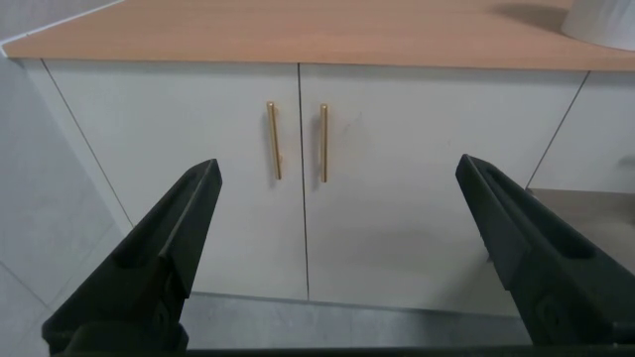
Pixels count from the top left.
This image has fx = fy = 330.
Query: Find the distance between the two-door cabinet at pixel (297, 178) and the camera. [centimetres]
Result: Somewhere near 58.5 centimetres.
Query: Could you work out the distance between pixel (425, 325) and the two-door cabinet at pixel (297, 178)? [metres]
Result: That's roughly 0.633 metres.
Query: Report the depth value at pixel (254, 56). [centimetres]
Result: 43.6 centimetres.
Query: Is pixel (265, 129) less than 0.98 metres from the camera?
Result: yep
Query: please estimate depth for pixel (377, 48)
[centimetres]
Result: I'd estimate 43.5 centimetres.
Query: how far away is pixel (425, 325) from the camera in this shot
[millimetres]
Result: 907 millimetres, roughly.
